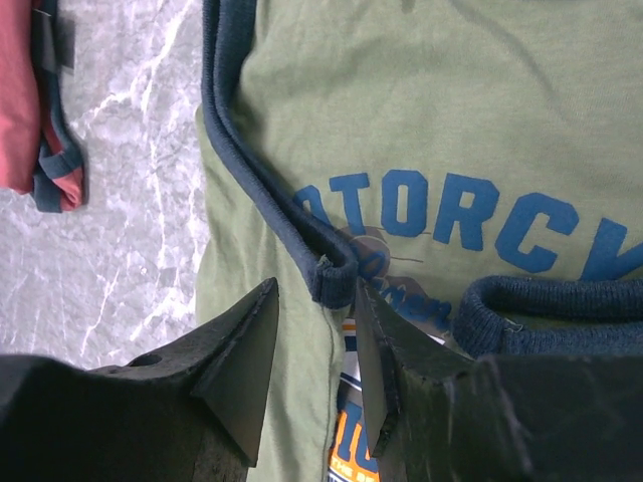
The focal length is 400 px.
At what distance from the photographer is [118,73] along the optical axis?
0.262 metres

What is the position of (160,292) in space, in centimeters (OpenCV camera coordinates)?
(-11.8, 3.7, 27.5)

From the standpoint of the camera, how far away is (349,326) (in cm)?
18.2

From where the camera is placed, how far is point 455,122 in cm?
14.3

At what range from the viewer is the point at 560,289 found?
122mm

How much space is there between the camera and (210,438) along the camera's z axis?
0.070 meters

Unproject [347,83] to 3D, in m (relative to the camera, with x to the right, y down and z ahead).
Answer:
(0.007, -0.065, 0.166)

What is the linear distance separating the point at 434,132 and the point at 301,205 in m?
0.069

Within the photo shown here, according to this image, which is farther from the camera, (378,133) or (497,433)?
(378,133)

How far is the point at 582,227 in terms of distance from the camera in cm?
12.6

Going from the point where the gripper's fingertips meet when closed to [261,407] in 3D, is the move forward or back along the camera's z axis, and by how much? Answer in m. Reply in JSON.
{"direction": "back", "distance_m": 0.031}

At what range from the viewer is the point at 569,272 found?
5.07 inches

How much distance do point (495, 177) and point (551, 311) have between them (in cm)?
4.8

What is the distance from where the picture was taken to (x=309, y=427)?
0.208m

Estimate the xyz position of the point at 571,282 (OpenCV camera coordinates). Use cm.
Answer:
(7.6, 1.4, 12.3)

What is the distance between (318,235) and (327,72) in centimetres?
7.1

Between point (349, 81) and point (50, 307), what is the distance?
397 mm

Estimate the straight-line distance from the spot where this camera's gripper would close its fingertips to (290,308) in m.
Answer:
0.059

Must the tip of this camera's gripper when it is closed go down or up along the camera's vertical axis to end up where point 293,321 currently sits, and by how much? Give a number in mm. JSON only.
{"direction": "down", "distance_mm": 24}

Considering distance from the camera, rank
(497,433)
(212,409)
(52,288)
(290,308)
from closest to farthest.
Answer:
1. (497,433)
2. (212,409)
3. (290,308)
4. (52,288)

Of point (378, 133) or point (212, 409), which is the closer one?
point (212, 409)

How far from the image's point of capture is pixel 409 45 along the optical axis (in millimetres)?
148

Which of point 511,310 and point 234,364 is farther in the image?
point 511,310

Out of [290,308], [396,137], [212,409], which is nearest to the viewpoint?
[212,409]

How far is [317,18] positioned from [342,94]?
3.5cm

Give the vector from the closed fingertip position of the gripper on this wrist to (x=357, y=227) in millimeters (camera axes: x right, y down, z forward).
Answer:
(17, -24, 23)

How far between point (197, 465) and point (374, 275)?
11.2cm
